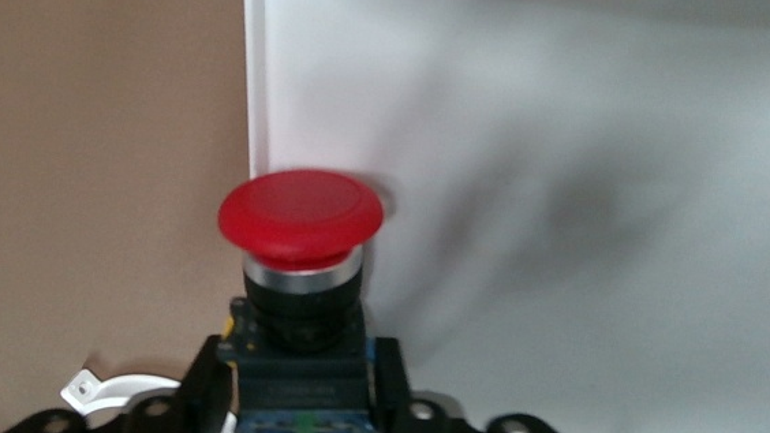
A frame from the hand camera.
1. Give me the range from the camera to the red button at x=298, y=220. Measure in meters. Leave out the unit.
0.121
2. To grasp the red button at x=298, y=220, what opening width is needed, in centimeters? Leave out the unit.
3.9
